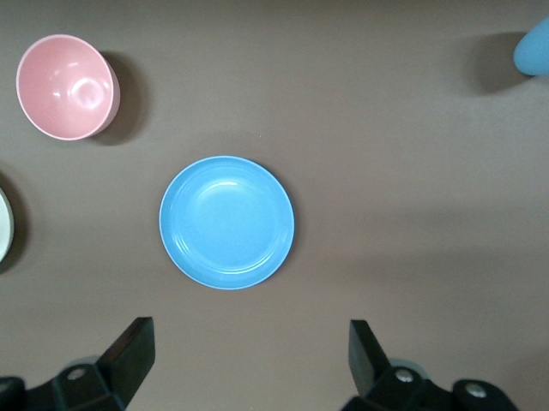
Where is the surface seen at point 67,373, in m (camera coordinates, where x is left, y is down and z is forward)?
(0.066, 0.053, 0.104)

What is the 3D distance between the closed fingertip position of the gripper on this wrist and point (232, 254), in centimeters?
34.6

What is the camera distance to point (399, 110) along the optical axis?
0.462 meters

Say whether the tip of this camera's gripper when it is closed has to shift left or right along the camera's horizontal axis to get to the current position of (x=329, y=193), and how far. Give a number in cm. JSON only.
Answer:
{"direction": "right", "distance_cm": 8.8}

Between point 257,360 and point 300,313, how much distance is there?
10.8 cm

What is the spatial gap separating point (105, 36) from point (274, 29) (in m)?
0.246

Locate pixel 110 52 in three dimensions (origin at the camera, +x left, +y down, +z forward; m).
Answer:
(0.243, -0.226, 0.480)

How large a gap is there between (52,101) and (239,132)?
0.270m

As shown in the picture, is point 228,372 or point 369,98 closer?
point 369,98

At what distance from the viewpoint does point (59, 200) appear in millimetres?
519

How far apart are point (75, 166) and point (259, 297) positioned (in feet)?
1.148

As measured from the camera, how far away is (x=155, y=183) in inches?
19.84

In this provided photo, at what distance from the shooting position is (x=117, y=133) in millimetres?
497

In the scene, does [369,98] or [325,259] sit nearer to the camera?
[369,98]

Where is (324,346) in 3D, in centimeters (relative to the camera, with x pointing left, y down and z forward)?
(-7.6, 22.0, 52.1)

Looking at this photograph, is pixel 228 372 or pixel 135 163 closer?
pixel 135 163

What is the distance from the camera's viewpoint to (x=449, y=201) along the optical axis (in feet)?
1.556

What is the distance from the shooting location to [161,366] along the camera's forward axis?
0.550 meters

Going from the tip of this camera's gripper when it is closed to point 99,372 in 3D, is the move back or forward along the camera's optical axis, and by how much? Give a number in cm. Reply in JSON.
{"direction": "back", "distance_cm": 5.3}

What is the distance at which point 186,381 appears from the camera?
55.0 cm

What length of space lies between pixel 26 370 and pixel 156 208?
14.97 inches

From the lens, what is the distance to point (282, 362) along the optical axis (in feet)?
1.743

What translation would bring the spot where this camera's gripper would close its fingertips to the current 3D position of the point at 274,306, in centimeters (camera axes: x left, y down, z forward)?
(-0.8, 9.7, 35.4)

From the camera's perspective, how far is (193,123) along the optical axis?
0.486 meters

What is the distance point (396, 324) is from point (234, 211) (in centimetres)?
30.2
